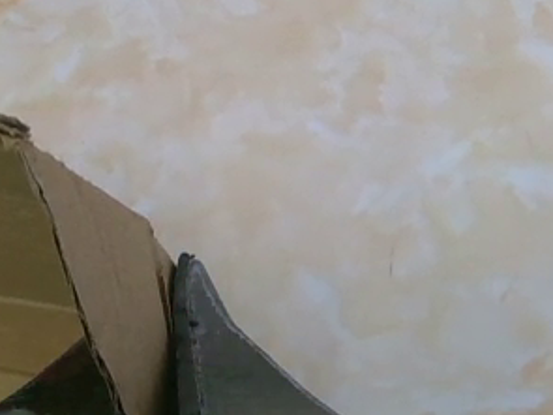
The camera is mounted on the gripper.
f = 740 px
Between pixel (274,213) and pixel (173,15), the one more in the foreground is pixel (274,213).
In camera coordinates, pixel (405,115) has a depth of 29 cm.
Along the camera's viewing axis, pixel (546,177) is 28 cm out.
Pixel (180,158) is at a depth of 29 cm.
